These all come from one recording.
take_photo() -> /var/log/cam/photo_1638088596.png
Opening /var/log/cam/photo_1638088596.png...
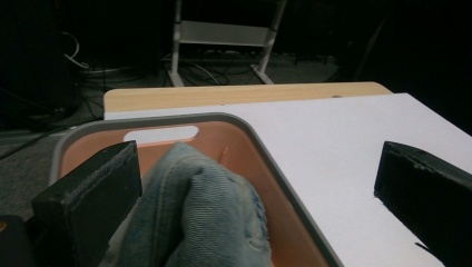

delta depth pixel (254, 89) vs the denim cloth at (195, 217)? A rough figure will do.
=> 47 cm
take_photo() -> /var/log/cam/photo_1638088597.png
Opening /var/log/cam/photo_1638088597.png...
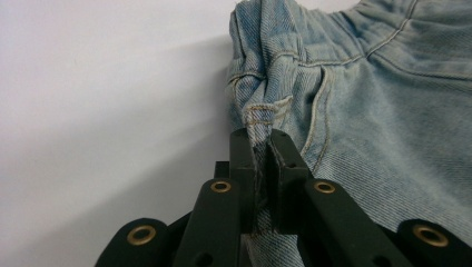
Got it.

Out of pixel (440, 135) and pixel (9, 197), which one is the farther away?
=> Pixel (440, 135)
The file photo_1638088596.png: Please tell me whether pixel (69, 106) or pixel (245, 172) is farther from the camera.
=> Pixel (69, 106)
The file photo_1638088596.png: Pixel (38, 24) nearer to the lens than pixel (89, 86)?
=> Yes
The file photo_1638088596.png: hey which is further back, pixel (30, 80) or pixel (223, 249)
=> Pixel (30, 80)
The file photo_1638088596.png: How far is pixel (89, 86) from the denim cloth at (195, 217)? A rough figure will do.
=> 165 cm
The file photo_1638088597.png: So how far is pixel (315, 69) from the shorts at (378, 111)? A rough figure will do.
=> 6 cm
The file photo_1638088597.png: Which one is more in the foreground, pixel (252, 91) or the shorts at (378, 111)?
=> Pixel (252, 91)
